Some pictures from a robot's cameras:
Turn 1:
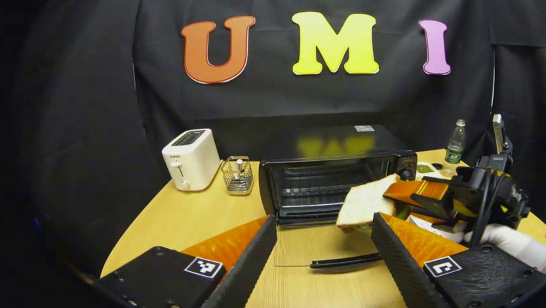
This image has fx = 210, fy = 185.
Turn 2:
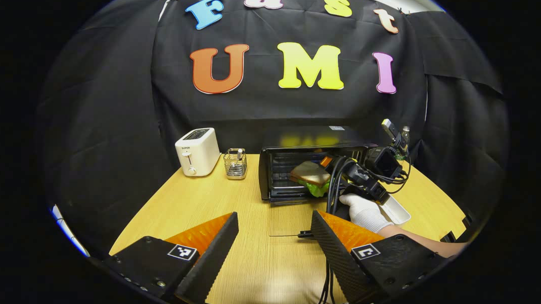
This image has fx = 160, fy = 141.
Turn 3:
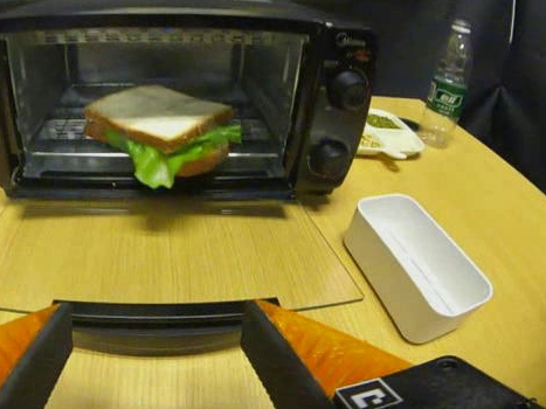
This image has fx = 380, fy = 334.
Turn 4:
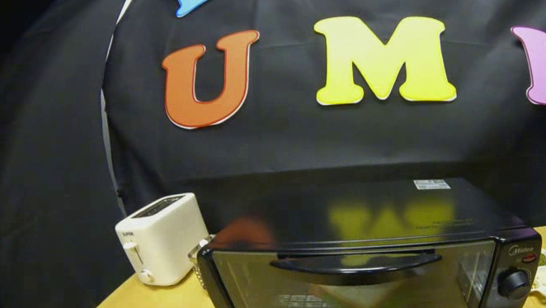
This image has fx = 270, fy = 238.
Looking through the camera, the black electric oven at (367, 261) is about 17 centimeters away.
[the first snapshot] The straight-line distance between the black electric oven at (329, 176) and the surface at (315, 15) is 63 centimeters.
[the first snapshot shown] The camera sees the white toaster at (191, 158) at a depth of 56 centimeters.
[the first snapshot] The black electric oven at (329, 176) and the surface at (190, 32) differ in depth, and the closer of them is the black electric oven at (329, 176).
